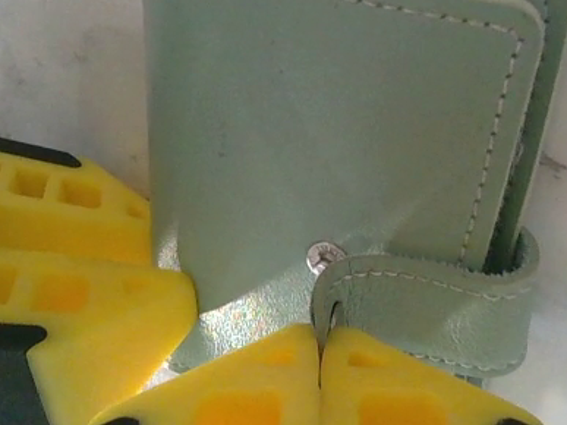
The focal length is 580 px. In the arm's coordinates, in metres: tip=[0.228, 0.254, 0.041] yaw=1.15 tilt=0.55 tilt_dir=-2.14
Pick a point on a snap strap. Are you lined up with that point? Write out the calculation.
Snap strap: at (434, 293)
Going straight down, the gripper lands at: (348, 326)
Gap right in the picture ≈ 0.012 m
Gap up in the picture ≈ 0.009 m
Picture right, in the arm's axes = (cos(yaw), sin(yaw)) = (cos(1.15), sin(1.15)) = (0.408, 0.913)
Picture up, in the arm's axes = (-sin(yaw), cos(yaw)) = (-0.913, 0.408)
Move = gap right * picture right + gap up * picture up = 0.012 * (0.408, 0.913) + 0.009 * (-0.913, 0.408) = (-0.003, 0.015) m
New position = tip + move = (0.228, 0.254) + (-0.003, 0.015) = (0.225, 0.269) m
Distance to move = sqrt((-0.003)^2 + 0.015^2) = 0.015 m
Lined up (within 0.02 m)? 0.015 < 0.02, so yes
